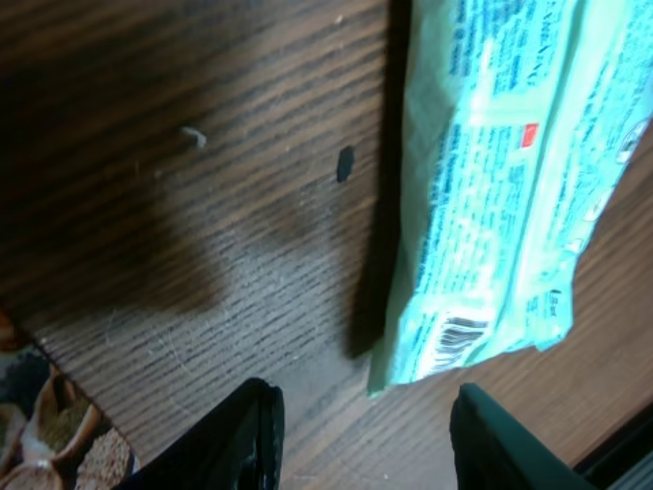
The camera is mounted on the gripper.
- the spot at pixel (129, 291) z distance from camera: 4 inches
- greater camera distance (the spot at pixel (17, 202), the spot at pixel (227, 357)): The spot at pixel (227, 357)
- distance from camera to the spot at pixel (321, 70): 4 inches
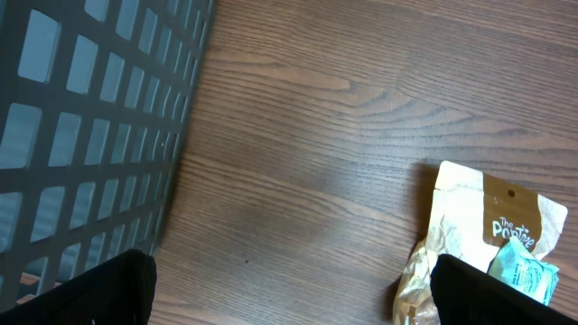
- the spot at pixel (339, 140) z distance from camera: 12 inches
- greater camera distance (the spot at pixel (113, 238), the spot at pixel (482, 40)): The spot at pixel (482, 40)
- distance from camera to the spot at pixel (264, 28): 13 inches
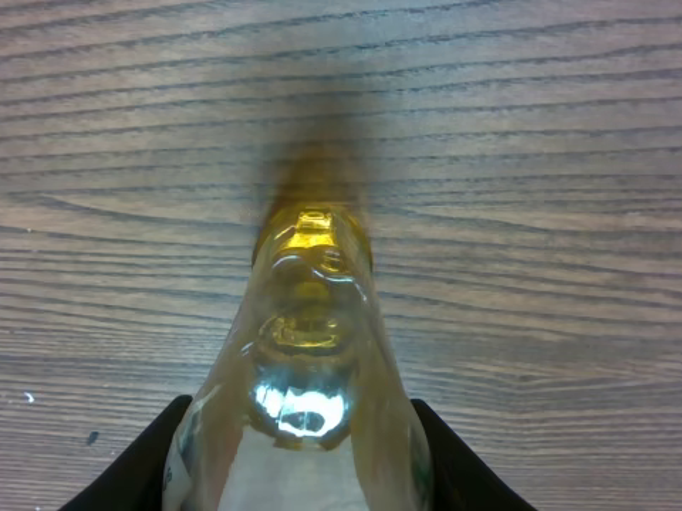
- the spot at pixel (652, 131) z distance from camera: 7 inches
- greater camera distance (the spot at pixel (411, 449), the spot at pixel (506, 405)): The spot at pixel (506, 405)
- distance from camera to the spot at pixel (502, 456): 9 inches
